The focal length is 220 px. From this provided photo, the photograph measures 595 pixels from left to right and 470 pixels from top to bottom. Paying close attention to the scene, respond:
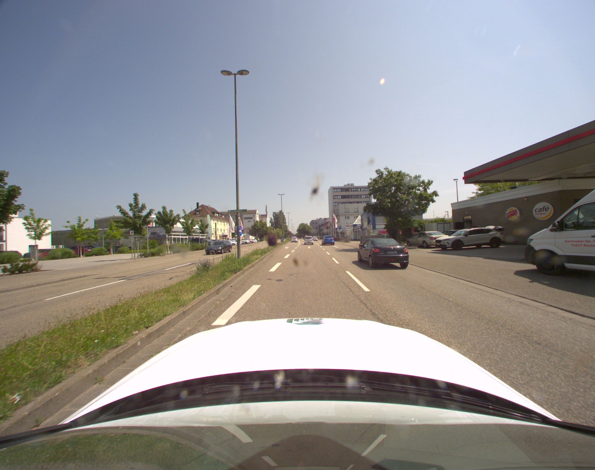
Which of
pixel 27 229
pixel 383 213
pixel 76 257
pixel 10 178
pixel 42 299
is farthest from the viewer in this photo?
pixel 76 257

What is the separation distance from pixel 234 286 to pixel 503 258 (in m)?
12.9

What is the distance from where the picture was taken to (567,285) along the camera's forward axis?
19.4 feet

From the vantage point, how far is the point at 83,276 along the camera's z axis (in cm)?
1150

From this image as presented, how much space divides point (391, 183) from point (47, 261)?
3883 cm

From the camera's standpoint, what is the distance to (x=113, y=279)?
10.7 meters

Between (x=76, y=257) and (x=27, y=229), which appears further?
(x=76, y=257)

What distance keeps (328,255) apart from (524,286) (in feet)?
40.9

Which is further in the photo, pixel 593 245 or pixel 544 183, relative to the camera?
pixel 544 183

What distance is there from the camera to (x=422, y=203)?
72.5ft

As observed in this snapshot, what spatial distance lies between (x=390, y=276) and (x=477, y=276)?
2.78 metres

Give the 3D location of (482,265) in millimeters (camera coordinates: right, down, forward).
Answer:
(7779, 1354, 9567)

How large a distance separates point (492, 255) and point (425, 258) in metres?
3.48

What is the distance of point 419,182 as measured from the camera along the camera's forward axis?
73.9 feet

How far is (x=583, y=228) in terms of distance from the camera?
6043mm

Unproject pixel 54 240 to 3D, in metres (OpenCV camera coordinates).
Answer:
(-56.26, 1.63, 50.67)

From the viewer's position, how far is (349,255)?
59.9 feet

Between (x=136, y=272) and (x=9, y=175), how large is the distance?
7.45m

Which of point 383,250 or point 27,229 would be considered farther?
point 27,229

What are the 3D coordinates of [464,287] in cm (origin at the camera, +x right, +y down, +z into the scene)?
(477, 155, 655)

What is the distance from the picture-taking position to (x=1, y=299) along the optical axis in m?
7.37

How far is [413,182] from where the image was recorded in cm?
2127

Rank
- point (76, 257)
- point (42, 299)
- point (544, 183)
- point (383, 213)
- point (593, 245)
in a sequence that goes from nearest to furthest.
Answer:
point (593, 245)
point (42, 299)
point (544, 183)
point (383, 213)
point (76, 257)
